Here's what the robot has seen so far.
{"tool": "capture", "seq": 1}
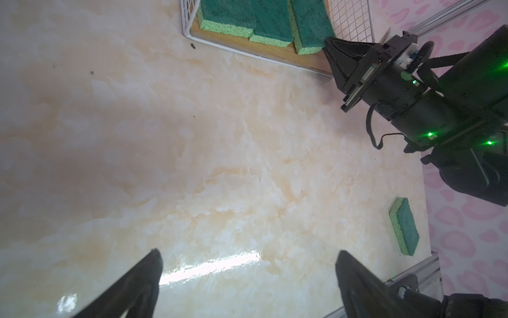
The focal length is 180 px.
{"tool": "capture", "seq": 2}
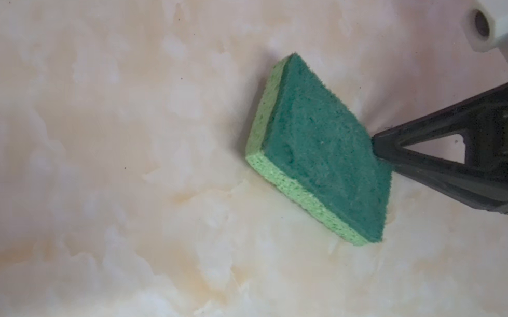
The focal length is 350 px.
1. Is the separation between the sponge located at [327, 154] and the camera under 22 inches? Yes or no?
Yes
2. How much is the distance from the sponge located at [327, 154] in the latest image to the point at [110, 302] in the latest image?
6.3 inches
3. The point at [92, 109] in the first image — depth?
6.4 inches
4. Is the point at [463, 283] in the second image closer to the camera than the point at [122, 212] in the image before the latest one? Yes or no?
No
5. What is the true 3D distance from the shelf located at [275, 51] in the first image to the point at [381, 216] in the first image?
16.3 inches
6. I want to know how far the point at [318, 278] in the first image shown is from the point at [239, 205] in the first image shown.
7.4 inches
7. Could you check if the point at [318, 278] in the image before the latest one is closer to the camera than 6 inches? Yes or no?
No
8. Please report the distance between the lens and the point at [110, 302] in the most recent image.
6.4 inches
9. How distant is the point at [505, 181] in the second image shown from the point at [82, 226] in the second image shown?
9.6 inches
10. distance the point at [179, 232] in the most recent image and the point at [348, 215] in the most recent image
4.6 inches
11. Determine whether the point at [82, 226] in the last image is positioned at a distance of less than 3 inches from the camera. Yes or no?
No
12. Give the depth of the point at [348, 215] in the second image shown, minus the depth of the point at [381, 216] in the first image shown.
-6.3 inches
